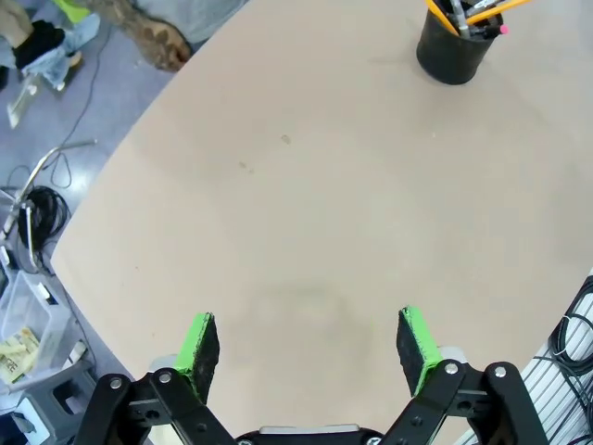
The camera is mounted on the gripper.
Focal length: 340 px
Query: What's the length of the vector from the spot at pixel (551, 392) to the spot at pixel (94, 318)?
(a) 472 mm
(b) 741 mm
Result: (b)
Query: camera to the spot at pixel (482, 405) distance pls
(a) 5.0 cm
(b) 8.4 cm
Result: (b)
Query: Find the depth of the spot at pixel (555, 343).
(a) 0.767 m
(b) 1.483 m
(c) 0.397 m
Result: (c)
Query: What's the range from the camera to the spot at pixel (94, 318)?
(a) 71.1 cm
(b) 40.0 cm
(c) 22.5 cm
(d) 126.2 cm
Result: (b)
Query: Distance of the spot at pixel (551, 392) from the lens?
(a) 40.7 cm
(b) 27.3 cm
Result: (a)
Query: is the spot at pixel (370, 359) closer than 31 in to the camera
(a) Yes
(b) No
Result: (a)
